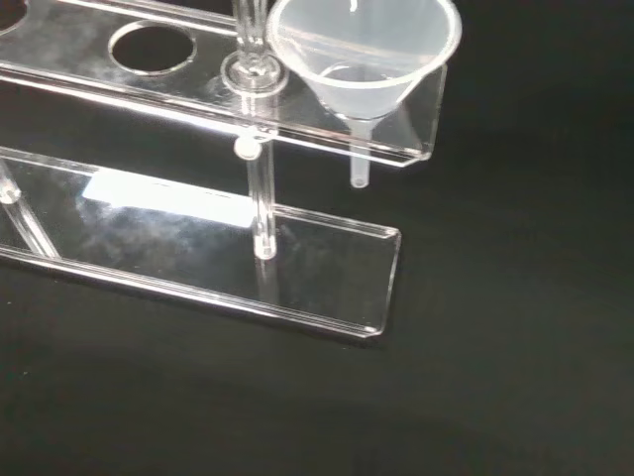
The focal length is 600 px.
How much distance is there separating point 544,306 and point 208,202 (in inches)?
10.78

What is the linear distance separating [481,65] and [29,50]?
43.8 cm

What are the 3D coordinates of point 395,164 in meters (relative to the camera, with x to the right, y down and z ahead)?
(0.038, -0.038, 0.304)

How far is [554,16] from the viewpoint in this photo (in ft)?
2.20

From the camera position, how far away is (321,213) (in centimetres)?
49.3

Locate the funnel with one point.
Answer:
[362, 50]

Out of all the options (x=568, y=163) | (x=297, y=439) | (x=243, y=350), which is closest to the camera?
(x=297, y=439)

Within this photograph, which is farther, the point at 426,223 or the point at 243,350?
the point at 426,223

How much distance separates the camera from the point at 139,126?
54.6 cm

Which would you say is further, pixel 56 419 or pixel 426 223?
pixel 426 223

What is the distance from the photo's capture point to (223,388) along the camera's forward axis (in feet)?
1.33

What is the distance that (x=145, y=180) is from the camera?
507 millimetres

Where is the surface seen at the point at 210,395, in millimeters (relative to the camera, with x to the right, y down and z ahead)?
(-72, 104, 403)

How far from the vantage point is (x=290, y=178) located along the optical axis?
51.8 cm

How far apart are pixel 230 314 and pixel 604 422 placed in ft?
0.87

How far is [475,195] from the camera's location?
514 mm

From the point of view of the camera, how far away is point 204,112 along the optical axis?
0.31 metres

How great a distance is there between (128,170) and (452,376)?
31.2cm
